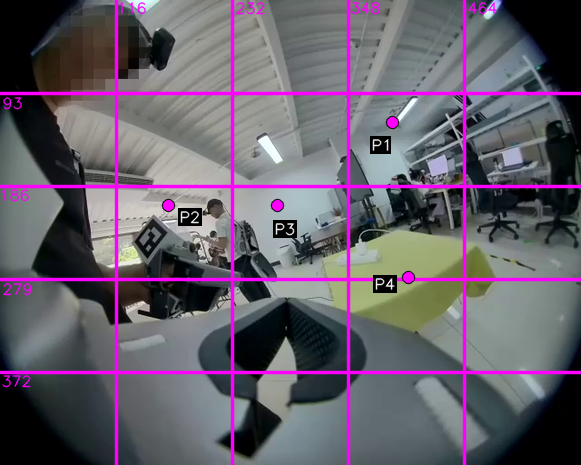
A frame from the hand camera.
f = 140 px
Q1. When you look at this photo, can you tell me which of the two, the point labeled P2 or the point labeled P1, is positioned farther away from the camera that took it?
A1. Seen from the camera, of the point labeled P2 and the point labeled P1 the further one is the point labeled P2.

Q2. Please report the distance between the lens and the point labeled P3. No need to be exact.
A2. Measured from the camera, the point labeled P3 is 3.8 m away.

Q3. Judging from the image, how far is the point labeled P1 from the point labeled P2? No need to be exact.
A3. The straight-line distance between the point labeled P1 and the point labeled P2 is 6.3 m.

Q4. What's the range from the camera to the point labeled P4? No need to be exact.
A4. The point labeled P4 sits 0.4 m from the camera.

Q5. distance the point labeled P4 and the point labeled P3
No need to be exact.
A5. A straight line from the point labeled P4 to the point labeled P3 would be 3.7 m long.

